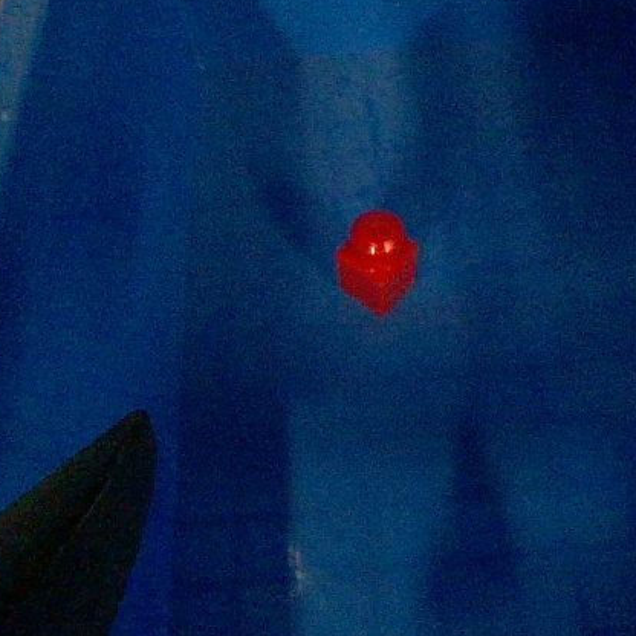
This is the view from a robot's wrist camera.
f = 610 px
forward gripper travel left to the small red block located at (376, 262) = 0.192 m
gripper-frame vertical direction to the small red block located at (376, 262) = down
